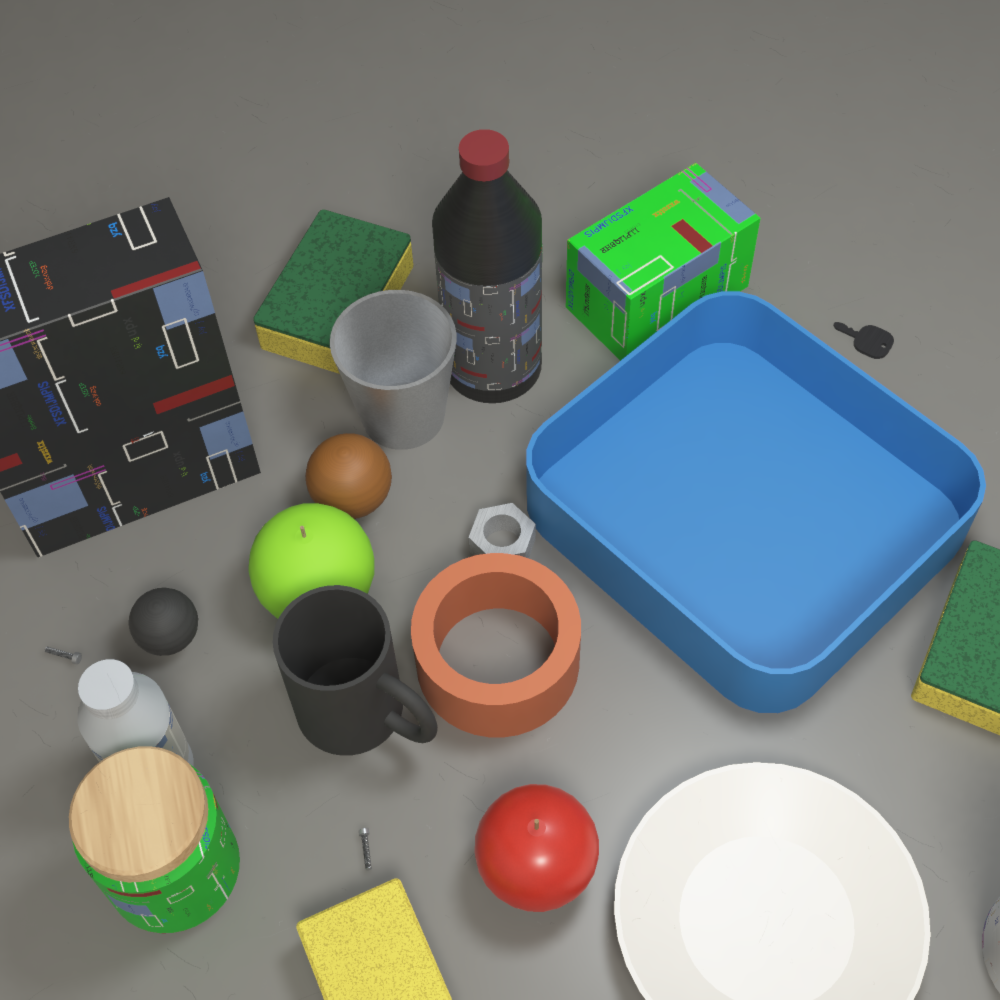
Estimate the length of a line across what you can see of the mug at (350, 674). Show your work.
True size ≈ 6.9 cm
Opposite edges: (291, 703), (394, 654)
Apparent size = √((394 - 291)² + (703 - 654)²) = 114 px
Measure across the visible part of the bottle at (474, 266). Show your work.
True size ≈ 6.7 cm
Opposite edges: (436, 266), (541, 266)
Apparent size = 541 - 436 = 105 px
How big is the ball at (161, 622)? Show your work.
True size ≈ 4.1 cm
Opposite edges: (129, 622), (197, 622)
Apparent size = 197 - 129 = 68 px
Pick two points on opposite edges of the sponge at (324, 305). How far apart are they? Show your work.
True size ≈ 11.9 cm
Opposite edges: (292, 358), (375, 225)
Apparent size = √((375 - 292)² + (358 - 225)²) = 157 px
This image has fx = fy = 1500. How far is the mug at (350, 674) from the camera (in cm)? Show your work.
Distance = focal length × true size / apparent size = 1500 × 6.9 / 114 = 90.8 cm
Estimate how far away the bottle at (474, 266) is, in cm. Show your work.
Distance = focal length × true size / apparent size = 1500 × 6.7 / 105 = 95.7 cm
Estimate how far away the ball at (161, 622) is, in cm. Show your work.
Distance = focal length × true size / apparent size = 1500 × 4.1 / 68 = 90.4 cm
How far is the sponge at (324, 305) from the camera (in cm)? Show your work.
Distance = focal length × true size / apparent size = 1500 × 11.9 / 157 = 113.7 cm
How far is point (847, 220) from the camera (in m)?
1.138
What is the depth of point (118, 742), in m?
0.829
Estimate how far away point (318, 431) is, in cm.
104.5
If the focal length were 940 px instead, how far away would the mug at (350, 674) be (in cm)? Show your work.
Distance = focal length × true size / apparent size = 940 × 6.9 / 114 = 56.9 cm
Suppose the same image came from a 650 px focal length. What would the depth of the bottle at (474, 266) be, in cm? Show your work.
Distance = focal length × true size / apparent size = 650 × 6.7 / 105 = 41.5 cm
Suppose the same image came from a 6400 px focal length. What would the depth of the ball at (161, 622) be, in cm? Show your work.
Distance = focal length × true size / apparent size = 6400 × 4.1 / 68 = 385.9 cm
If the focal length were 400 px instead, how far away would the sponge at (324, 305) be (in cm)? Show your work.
Distance = focal length × true size / apparent size = 400 × 11.9 / 157 = 30.3 cm
